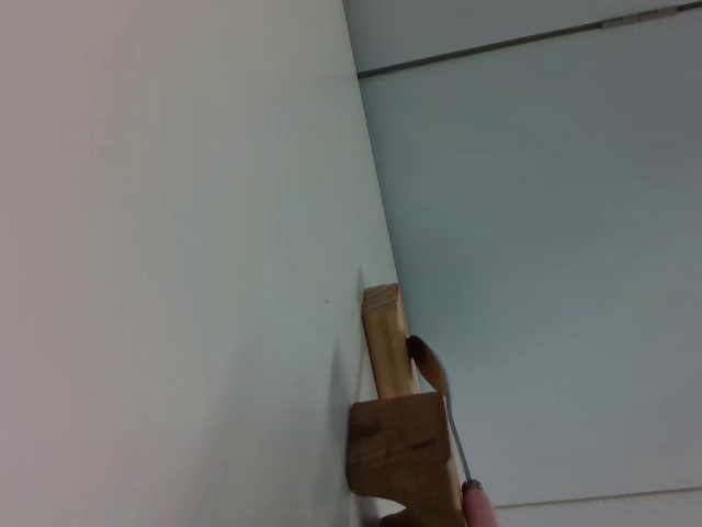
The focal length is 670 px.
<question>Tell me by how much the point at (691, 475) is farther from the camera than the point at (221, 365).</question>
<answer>46.2 centimetres</answer>
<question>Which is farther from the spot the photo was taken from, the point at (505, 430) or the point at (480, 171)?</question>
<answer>the point at (505, 430)</answer>
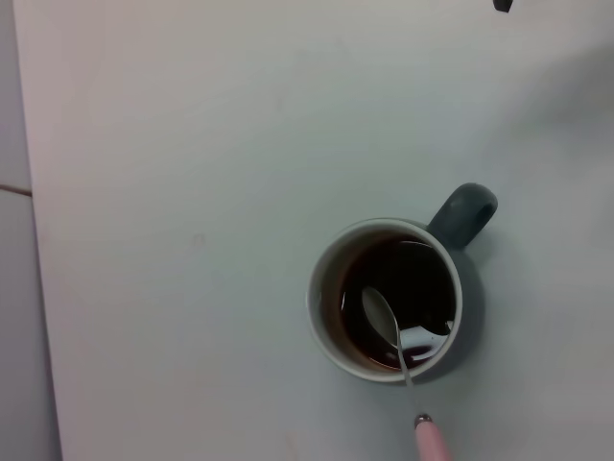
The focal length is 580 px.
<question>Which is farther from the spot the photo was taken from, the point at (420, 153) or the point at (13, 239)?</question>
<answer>the point at (13, 239)</answer>
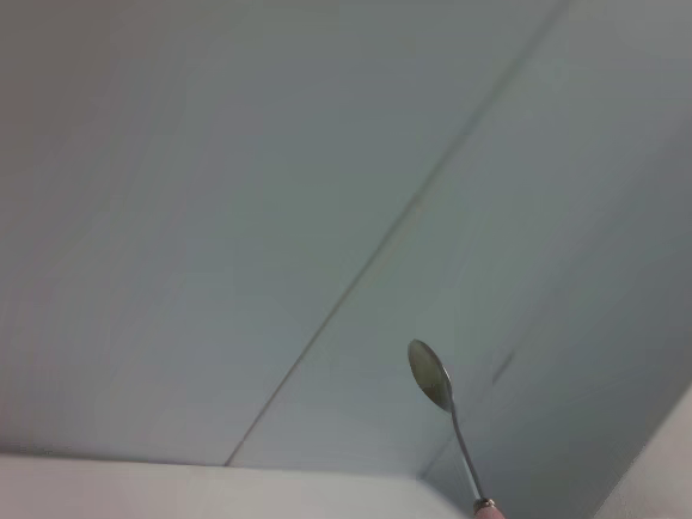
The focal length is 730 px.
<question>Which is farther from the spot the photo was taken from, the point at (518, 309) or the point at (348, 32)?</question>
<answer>the point at (518, 309)</answer>
